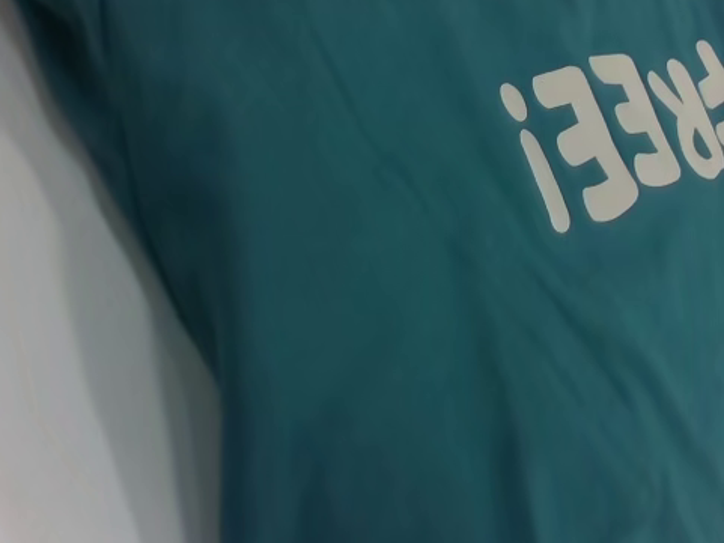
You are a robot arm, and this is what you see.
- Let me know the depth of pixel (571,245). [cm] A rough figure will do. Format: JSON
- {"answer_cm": 29}
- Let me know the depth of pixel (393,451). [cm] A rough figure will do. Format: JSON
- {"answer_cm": 21}
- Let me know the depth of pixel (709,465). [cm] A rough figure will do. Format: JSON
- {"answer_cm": 30}
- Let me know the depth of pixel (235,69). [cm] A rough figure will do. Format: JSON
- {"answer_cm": 21}
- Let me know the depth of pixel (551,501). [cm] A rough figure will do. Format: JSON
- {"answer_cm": 23}
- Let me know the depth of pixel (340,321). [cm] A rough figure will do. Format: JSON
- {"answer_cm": 21}
